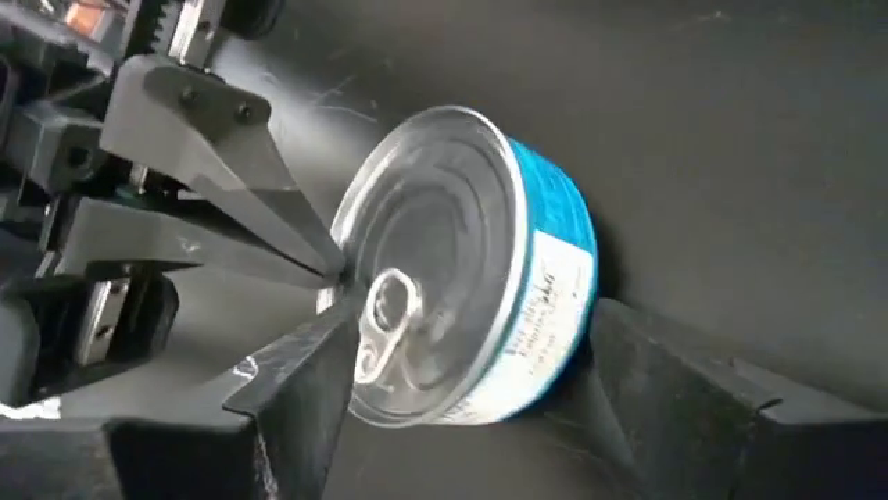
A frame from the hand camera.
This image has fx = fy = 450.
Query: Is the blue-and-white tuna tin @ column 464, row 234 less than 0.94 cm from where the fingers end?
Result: No.
